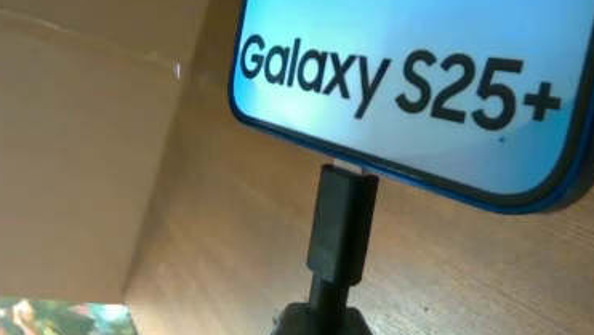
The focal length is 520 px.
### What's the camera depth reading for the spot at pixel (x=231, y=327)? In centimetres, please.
55.3

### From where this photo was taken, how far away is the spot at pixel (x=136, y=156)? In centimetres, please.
84.8

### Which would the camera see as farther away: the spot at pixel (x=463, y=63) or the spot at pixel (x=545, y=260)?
spot at pixel (x=545, y=260)

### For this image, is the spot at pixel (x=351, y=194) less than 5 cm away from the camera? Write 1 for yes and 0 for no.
0

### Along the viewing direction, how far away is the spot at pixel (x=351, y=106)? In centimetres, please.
8.2

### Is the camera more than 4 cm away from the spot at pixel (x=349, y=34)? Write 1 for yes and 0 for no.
1

